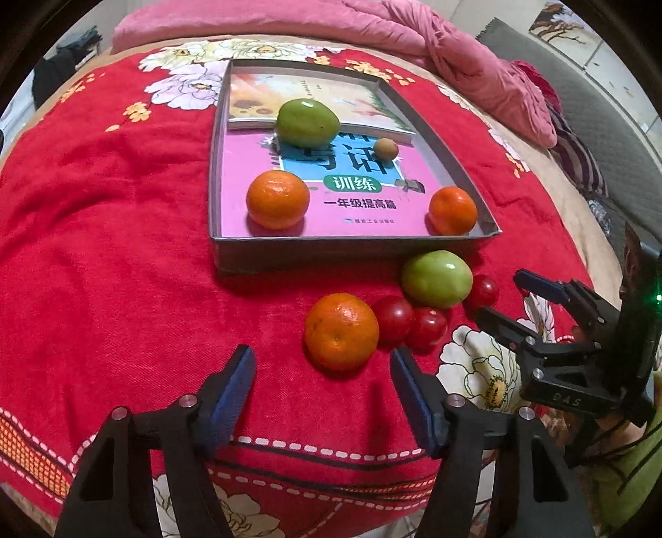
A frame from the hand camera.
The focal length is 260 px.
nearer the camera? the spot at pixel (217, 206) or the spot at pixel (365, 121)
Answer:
the spot at pixel (217, 206)
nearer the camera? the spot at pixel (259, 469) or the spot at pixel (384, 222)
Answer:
the spot at pixel (259, 469)
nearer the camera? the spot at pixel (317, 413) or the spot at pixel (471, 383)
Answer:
the spot at pixel (317, 413)
